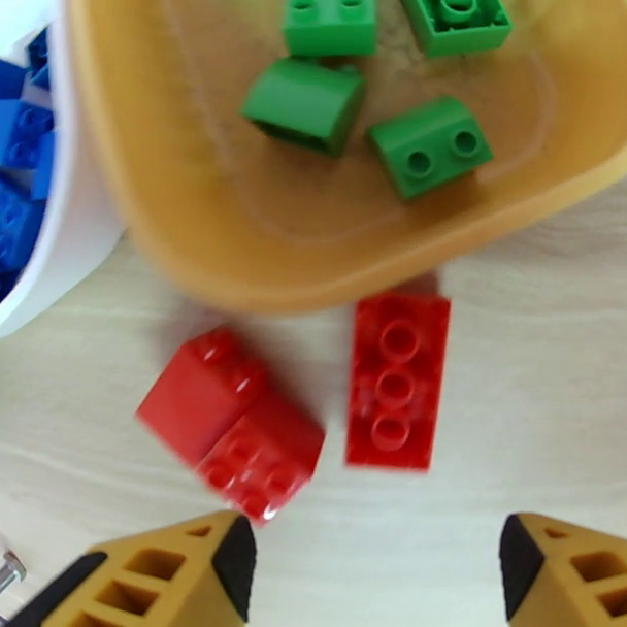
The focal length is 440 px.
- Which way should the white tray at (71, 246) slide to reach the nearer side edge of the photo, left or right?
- left
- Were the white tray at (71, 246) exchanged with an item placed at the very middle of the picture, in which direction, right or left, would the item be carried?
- left
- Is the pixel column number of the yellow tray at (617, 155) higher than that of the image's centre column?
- yes
